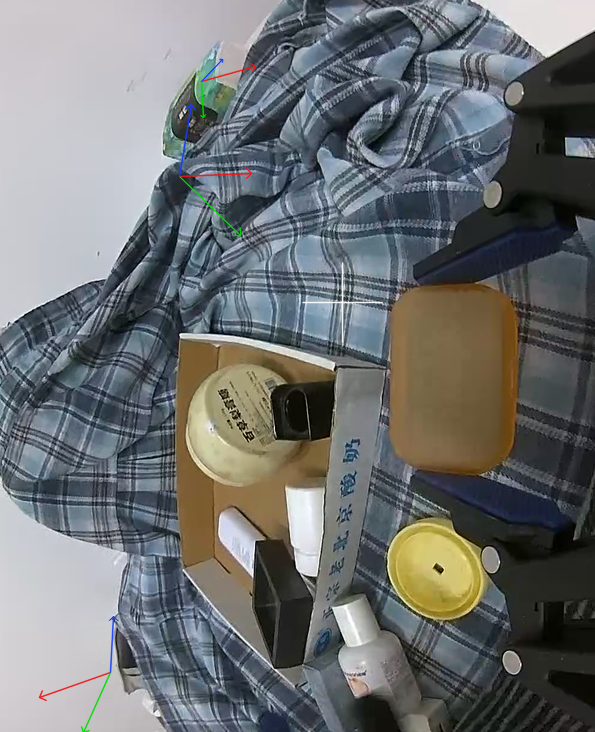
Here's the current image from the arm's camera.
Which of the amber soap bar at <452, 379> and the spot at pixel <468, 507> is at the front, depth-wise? the spot at pixel <468, 507>
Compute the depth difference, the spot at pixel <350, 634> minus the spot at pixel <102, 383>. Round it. -0.13 m
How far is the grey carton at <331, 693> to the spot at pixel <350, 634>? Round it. 0.05 m
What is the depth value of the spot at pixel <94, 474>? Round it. 0.32 m
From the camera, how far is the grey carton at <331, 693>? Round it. 0.17 m
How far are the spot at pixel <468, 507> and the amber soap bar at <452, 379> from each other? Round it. 0.04 m
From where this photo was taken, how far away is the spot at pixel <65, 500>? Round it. 0.29 m
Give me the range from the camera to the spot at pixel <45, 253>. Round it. 0.36 m
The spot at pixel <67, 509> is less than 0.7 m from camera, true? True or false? true
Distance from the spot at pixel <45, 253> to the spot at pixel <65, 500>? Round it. 0.29 m
